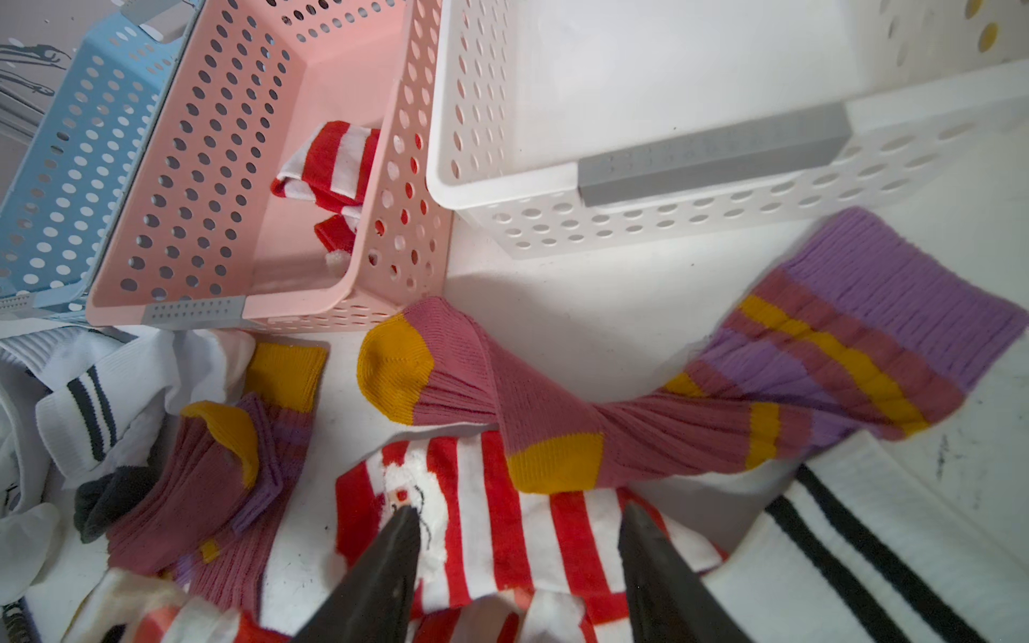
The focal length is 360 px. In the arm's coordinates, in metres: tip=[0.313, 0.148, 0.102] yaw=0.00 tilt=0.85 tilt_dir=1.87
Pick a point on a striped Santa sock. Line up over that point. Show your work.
Striped Santa sock: at (490, 501)
Where the gripper would land: (571, 496)
Gap right in the image ≈ -0.040 m
Gap up in the image ≈ -0.004 m
Image right, in the arm's axes = (cos(yaw), sin(yaw)) = (cos(0.00), sin(0.00)) = (1.000, 0.000)
Image up, in the arm's axes = (-sin(yaw), cos(yaw)) = (0.000, 1.000)
Move = gap right × image right + gap up × image up = -0.040 × (1.000, 0.000) + (-0.004) × (0.000, 1.000) = (-0.040, -0.004) m
Goal = tip + move = (0.313, 0.148) + (-0.040, -0.004) = (0.273, 0.144) m
Distance to move = √((-0.040)² + (-0.004)²) = 0.040 m
Lined up before the move (within 0.02 m)? 0.040 ≥ 0.02, so no
